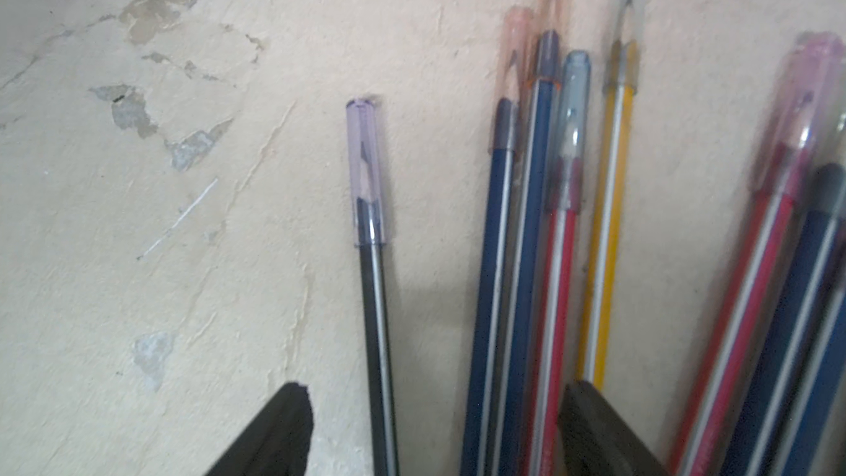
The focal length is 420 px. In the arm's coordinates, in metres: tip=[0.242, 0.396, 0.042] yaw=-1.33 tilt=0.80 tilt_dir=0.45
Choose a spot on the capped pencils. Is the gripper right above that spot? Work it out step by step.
Capped pencils: pixel (545, 194)
Going straight down, the gripper lands at: (459, 394)
Offset right in the image ≈ 0.027 m
Offset up in the image ≈ 0.053 m
Image right, in the arm's axes = (cos(yaw), sin(yaw)) = (cos(-1.33), sin(-1.33)) = (0.238, -0.971)
Image up, in the arm's axes = (-sin(yaw), cos(yaw)) = (0.971, 0.238)
Move = offset right × image right + offset up × image up = 0.027 × (0.238, -0.971) + 0.053 × (0.971, 0.238) = (0.058, -0.014) m
Target = tip + move = (0.242, 0.396) + (0.058, -0.014) = (0.300, 0.382) m
Distance to move = √(0.058² + (-0.014)²) = 0.060 m
Lined up (within 0.02 m)? 0.060 ≥ 0.02, so no
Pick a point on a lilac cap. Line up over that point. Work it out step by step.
Lilac cap: pixel (366, 173)
Going straight down, the gripper lands at: (459, 394)
Offset right in the image ≈ -0.030 m
Offset up in the image ≈ 0.063 m
Image right, in the arm's axes = (cos(yaw), sin(yaw)) = (cos(-1.33), sin(-1.33)) = (0.238, -0.971)
Image up, in the arm's axes = (-sin(yaw), cos(yaw)) = (0.971, 0.238)
Move = offset right × image right + offset up × image up = -0.030 × (0.238, -0.971) + 0.063 × (0.971, 0.238) = (0.054, 0.044) m
Target = tip + move = (0.242, 0.396) + (0.054, 0.044) = (0.296, 0.440) m
Distance to move = √(0.054² + 0.044²) = 0.070 m
Already lined up (within 0.02 m)? 0.070 ≥ 0.02, so no
